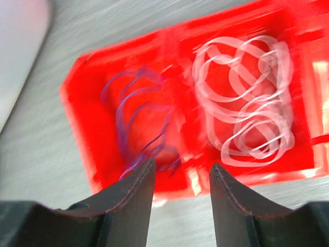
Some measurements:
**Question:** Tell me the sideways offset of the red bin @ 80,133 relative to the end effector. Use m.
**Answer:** Around 0.11 m left.

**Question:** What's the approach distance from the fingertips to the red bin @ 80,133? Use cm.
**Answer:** 8 cm from the fingertips.

